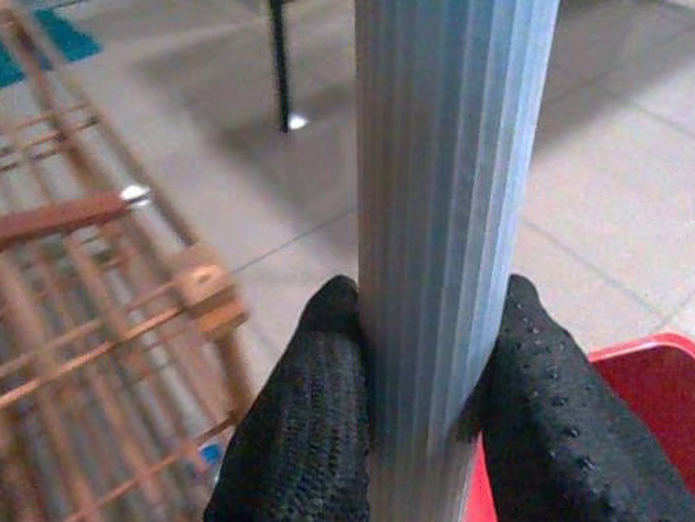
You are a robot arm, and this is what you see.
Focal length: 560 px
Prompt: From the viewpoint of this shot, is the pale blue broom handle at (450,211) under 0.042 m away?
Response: no

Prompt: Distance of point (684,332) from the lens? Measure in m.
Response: 0.928 m

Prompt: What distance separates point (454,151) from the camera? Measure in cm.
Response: 6.1 cm

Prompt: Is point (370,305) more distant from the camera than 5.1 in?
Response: no

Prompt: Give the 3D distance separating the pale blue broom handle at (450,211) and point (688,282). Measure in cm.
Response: 111.7 cm

